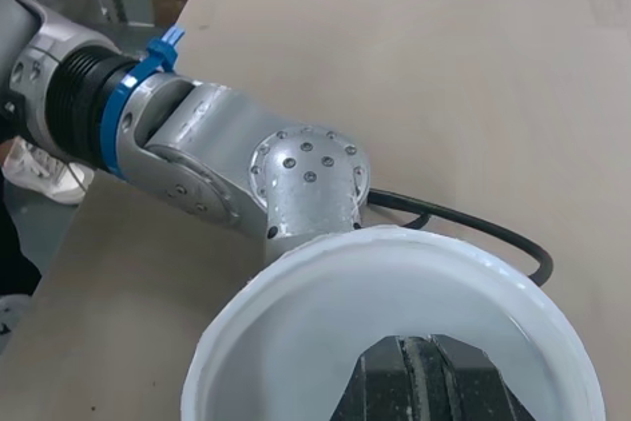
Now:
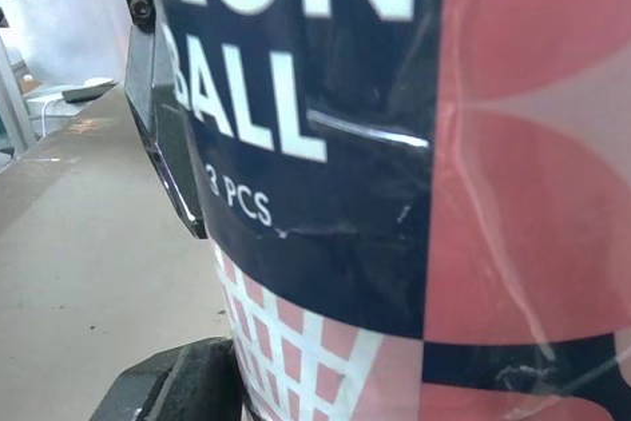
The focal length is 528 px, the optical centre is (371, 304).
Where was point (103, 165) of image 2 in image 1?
[150, 231]
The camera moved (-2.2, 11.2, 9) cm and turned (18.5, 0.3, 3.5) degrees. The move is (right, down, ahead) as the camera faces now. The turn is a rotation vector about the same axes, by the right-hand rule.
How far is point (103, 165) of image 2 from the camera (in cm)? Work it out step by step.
Same point in image 1: (150, 231)
Lens distortion: small
With the camera's turn undone = (150, 231) rotated by (-18.5, -0.3, -3.5) degrees = (145, 417)
Disparity in y = 417 - 165 = 252 px
Pixels from centre = 417 - 304 = 113 px
Depth = (focal length * move down - pixels from centre * move ahead) / disparity = (528 * 11.2 - 113 * 9) / 252 = (5913.6 - 1017) / 252 = 4896.6 / 252 = 19.4 cm
